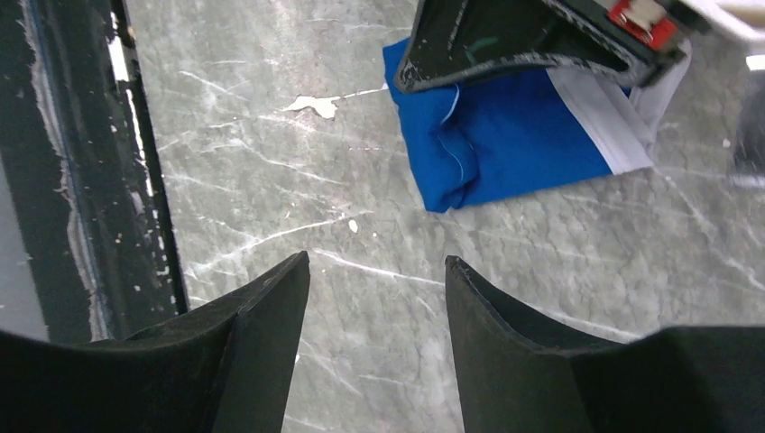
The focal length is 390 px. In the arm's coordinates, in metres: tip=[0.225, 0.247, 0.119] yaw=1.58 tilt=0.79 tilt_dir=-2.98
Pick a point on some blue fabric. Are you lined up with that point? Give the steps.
Blue fabric: pixel (501, 144)
Where the gripper would land if it went straight down: (408, 228)
Gap right in the picture: about 0.056 m
Gap up in the picture: about 0.051 m
Picture right, in the arm's axes = (cos(yaw), sin(yaw)) = (cos(1.58), sin(1.58)) = (-0.009, 1.000)
Picture up, in the arm's axes = (-sin(yaw), cos(yaw)) = (-1.000, -0.009)
Move = gap right * picture right + gap up * picture up = 0.056 * (-0.009, 1.000) + 0.051 * (-1.000, -0.009) = (-0.052, 0.056) m
Target = tip + move = (0.225, 0.247) + (-0.052, 0.056) = (0.173, 0.303) m
Length of the move = sqrt((-0.052)^2 + 0.056^2) = 0.076 m
Lined up (within 0.02 m)? 0.076 >= 0.02, so no
